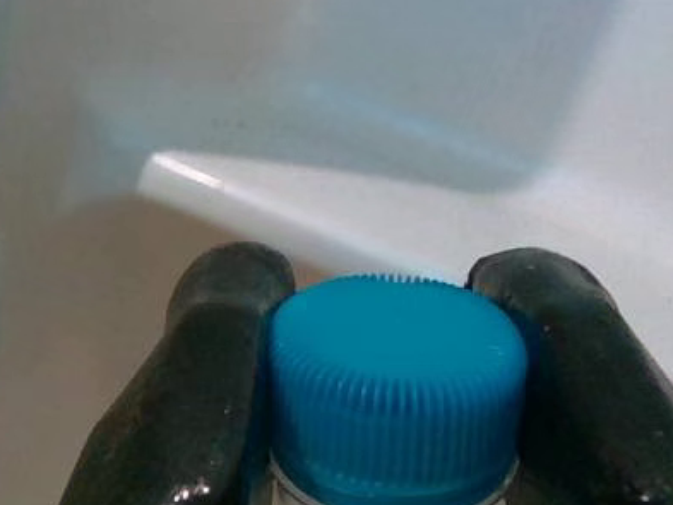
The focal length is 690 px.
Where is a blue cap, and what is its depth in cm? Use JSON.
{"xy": [396, 370], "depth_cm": 6.7}
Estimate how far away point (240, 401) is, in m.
0.064
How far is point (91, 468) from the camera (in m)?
0.060
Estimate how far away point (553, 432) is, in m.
0.067
